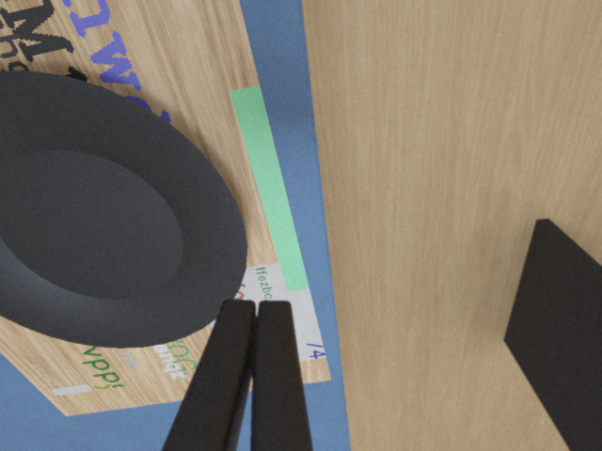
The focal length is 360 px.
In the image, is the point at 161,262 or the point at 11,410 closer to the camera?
the point at 161,262

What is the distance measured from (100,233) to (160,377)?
0.545ft

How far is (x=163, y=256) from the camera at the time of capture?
0.255 m

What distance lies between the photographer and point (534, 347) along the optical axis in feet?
4.773

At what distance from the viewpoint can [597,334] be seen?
3.609 ft

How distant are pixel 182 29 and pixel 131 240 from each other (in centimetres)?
13.8

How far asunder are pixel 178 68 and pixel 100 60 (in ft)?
0.130

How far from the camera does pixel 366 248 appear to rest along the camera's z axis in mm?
1398

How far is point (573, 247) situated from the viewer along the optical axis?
1.192 metres

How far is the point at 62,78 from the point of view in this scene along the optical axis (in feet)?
0.588

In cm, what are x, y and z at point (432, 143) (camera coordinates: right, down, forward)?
(42.3, -26.5, 116.9)

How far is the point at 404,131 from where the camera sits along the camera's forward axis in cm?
114.4

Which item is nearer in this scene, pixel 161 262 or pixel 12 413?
pixel 161 262

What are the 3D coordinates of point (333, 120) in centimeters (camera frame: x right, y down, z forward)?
(10.0, -32.4, 112.0)

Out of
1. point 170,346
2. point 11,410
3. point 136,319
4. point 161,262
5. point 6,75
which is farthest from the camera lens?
point 11,410

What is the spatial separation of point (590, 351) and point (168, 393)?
1.327 metres

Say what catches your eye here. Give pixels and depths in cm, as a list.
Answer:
- plate (108, 218): 23.6 cm

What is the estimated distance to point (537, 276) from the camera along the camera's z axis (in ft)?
4.514
